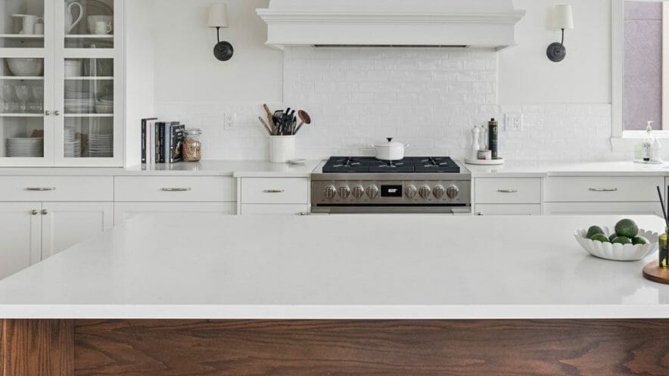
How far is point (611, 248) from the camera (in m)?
1.923
